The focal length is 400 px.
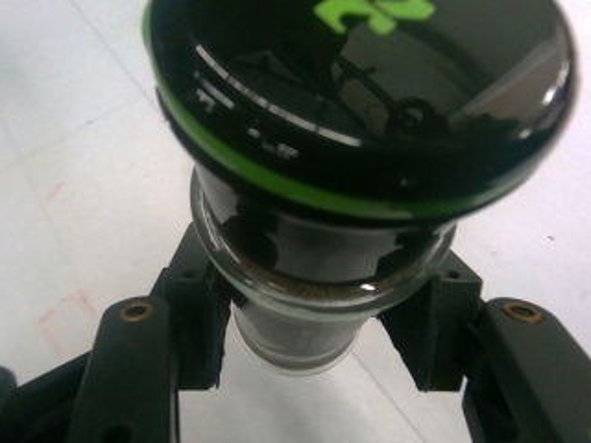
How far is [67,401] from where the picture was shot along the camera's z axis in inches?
2.31

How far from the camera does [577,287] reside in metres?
0.20

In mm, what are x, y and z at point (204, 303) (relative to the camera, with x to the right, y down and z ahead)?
(-17, 15, 73)

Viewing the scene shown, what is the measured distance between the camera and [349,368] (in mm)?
180

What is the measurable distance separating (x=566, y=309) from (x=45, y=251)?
0.866 ft

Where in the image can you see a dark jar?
(355, 185)

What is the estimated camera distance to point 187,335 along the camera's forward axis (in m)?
0.07

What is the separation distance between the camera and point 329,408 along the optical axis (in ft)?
0.56

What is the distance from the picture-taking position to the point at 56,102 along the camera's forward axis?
0.891 ft

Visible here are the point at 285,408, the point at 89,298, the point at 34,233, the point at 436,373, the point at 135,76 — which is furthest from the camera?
the point at 135,76

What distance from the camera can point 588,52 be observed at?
0.893 ft

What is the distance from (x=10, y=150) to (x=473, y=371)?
293 mm

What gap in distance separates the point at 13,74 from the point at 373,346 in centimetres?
31.8

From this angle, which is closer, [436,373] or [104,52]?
[436,373]

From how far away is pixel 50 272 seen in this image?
0.21m

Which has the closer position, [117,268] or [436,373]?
[436,373]

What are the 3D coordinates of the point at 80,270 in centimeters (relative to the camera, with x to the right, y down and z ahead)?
(-11.6, 2.6, 20.8)

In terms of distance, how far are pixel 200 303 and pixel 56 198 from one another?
20.5cm
